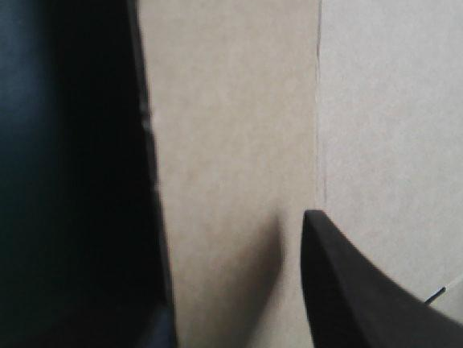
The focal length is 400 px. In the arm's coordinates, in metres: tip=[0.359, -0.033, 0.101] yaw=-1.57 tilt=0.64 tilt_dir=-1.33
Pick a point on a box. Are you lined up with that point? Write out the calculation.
Box: pixel (240, 122)
Where the gripper would land if lowered straight down: (259, 239)
Error right in the picture ≈ -0.014 m
Error up in the picture ≈ 0.040 m
Picture right, in the arm's axes = (cos(yaw), sin(yaw)) = (cos(-1.57), sin(-1.57)) = (0.001, -1.000)
Picture up, in the arm's axes = (-sin(yaw), cos(yaw)) = (1.000, 0.001)
Move = error right × picture right + error up × picture up = -0.014 × (0.001, -1.000) + 0.040 × (1.000, 0.001) = (0.040, 0.014) m
Target = tip + move = (0.359, -0.033) + (0.040, 0.014) = (0.399, -0.019) m
Distance to move = √(0.040² + 0.014²) = 0.042 m
Lined up (within 0.02 m)? 0.042 ≥ 0.02, so no
